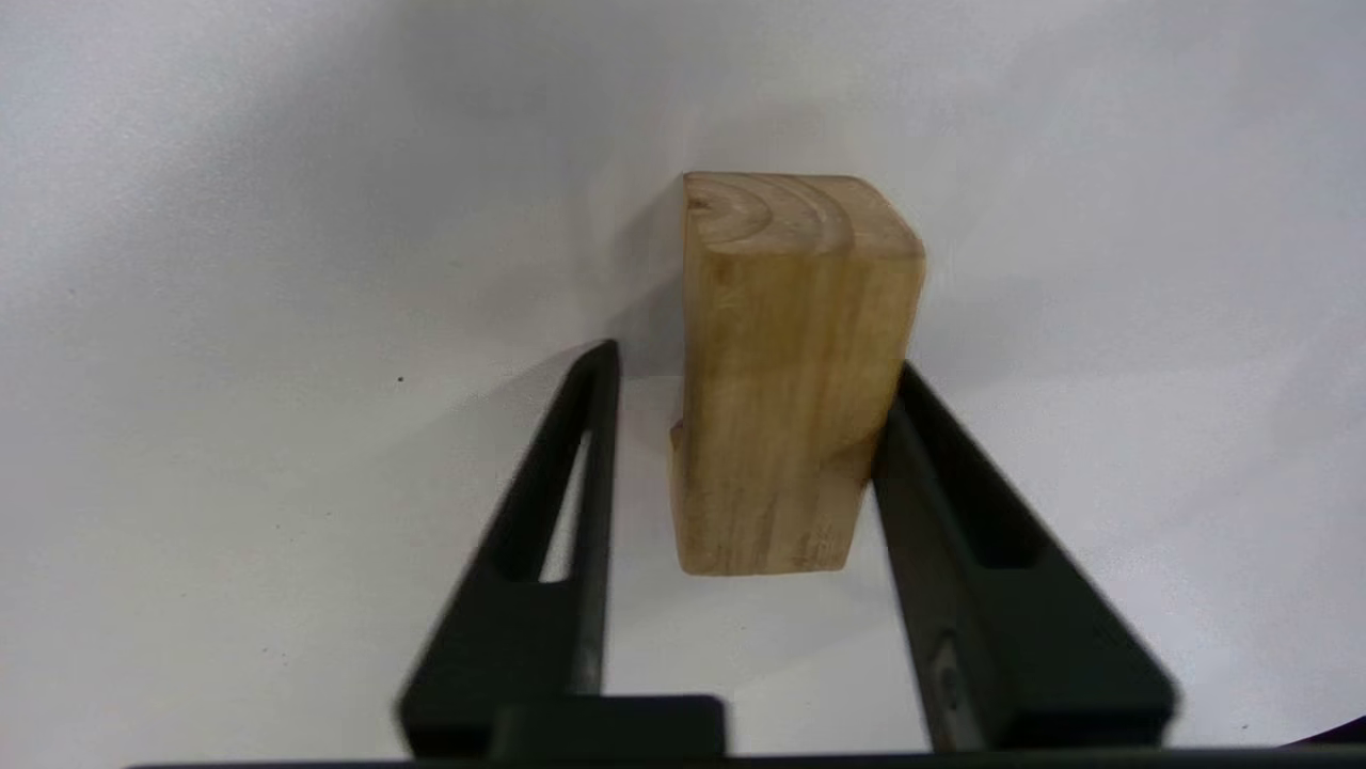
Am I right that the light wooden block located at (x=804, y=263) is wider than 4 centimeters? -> no
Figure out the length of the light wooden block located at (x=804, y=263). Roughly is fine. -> about 6 centimeters
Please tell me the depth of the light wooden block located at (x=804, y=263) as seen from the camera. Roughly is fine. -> about 8 centimeters
